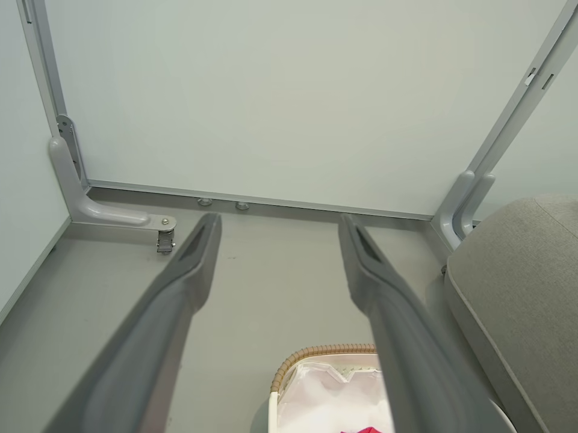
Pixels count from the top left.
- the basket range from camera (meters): 0.378
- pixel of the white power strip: Not in the image.
